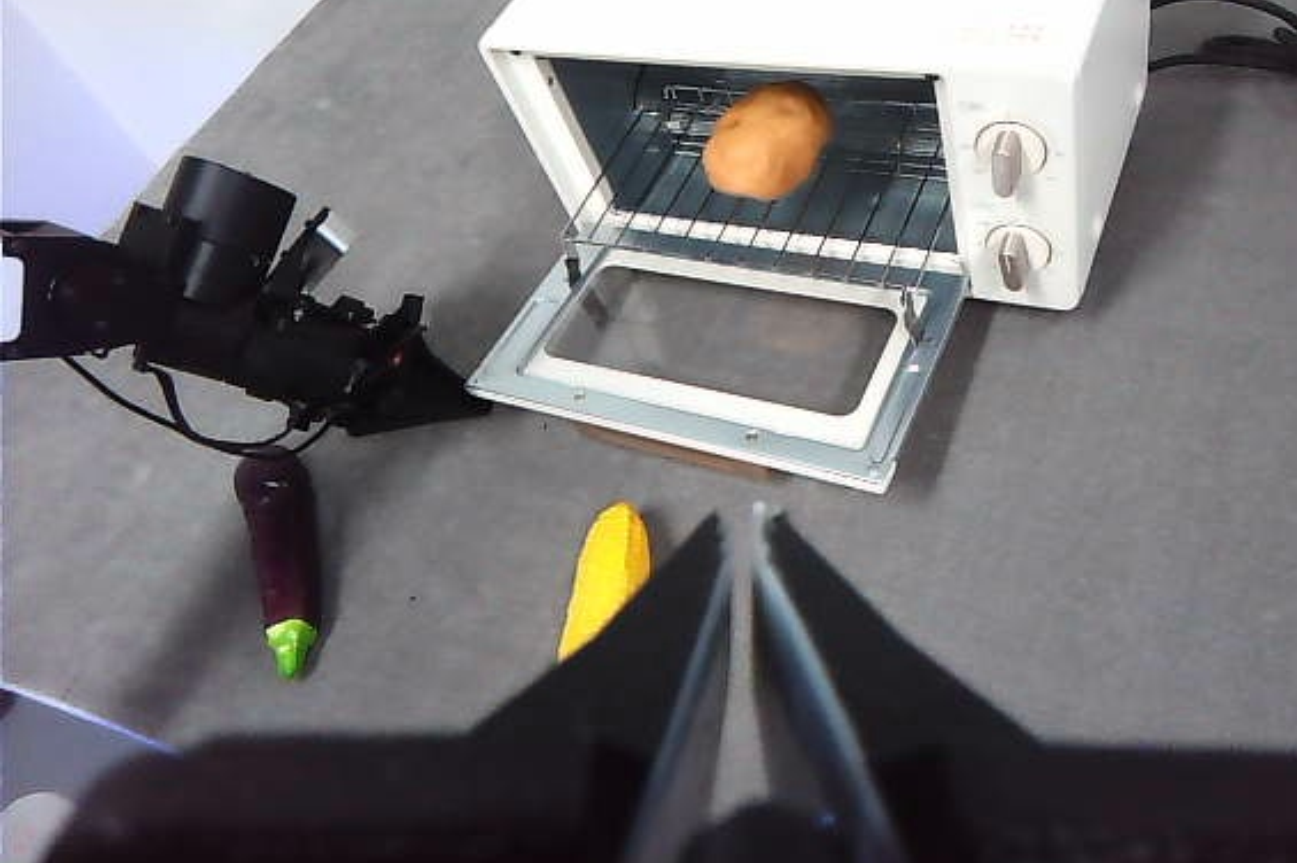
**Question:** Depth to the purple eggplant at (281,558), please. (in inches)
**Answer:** ~25.3in

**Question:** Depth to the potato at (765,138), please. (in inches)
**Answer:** ~24.1in

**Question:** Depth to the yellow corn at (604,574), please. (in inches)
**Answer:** ~22.6in

